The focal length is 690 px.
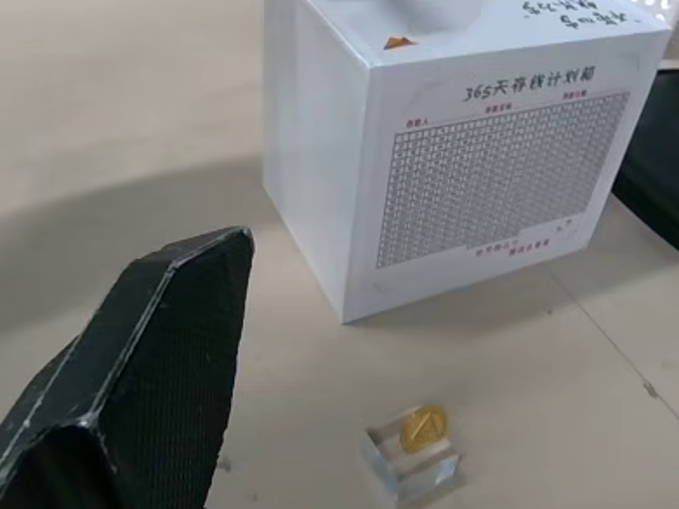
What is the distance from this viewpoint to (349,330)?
0.34m

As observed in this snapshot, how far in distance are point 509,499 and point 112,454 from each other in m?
0.25

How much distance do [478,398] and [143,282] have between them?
0.875 feet

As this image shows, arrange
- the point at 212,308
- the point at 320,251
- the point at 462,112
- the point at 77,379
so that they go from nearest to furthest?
the point at 77,379
the point at 212,308
the point at 462,112
the point at 320,251

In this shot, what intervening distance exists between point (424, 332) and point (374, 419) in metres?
0.06

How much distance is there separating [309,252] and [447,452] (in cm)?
12.1

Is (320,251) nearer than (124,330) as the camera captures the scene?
No

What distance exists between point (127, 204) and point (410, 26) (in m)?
0.21

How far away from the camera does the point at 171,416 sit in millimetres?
75

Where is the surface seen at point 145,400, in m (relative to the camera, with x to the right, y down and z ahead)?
(-0.019, 0.014, 0.070)

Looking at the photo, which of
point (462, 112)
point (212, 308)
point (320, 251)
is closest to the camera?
point (212, 308)

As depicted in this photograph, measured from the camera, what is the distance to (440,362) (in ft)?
1.10

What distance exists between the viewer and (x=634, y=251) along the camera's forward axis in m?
0.41

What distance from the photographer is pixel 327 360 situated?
0.33m

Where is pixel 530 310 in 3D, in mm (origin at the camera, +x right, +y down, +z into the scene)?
(104, 30, 366)

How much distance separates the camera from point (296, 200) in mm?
354

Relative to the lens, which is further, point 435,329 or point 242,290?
point 435,329

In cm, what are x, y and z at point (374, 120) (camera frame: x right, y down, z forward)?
(1.4, -5.1, 25.8)

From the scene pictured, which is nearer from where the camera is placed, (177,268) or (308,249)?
(177,268)

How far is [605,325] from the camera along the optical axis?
0.36m

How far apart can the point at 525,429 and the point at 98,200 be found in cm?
26.4

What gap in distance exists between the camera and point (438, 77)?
0.845ft

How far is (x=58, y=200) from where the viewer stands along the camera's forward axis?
397 mm
